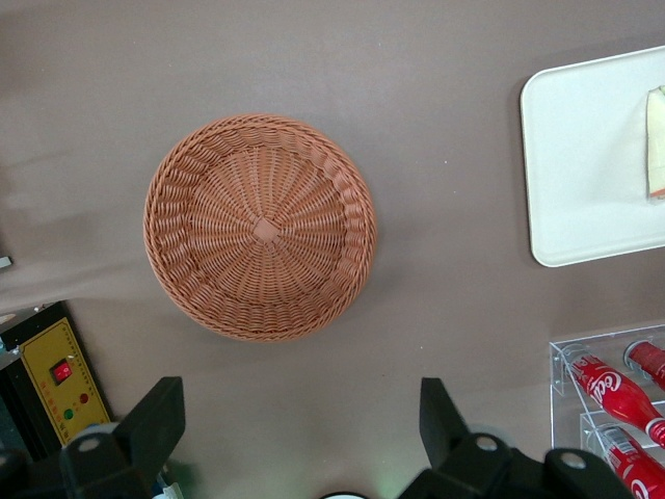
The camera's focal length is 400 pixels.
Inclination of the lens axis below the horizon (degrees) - 77 deg
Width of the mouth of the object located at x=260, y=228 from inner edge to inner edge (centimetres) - 27.3 centimeters
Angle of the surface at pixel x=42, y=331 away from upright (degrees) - 1 deg
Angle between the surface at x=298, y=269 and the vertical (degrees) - 89 deg
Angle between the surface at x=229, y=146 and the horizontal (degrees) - 54 deg
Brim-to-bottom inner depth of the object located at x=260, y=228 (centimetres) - 4.5 centimeters
